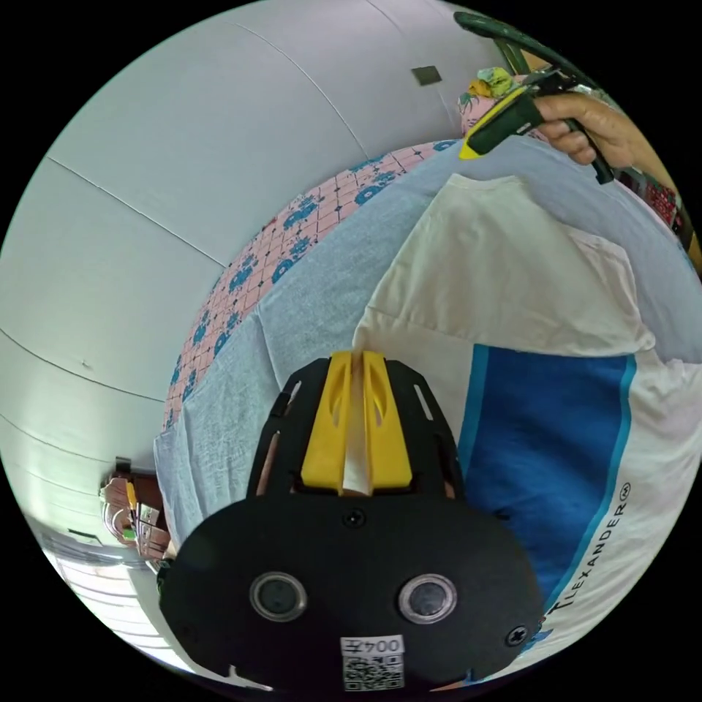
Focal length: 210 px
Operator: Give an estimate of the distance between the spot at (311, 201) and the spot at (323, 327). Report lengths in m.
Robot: 0.403 m.
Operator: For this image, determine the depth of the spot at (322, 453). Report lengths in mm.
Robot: 68 mm.
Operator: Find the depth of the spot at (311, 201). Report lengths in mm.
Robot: 441 mm.
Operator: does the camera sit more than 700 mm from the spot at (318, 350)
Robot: No.
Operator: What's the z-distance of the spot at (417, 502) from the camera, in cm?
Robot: 4.9 cm.
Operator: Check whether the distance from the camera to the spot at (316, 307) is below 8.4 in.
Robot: No.
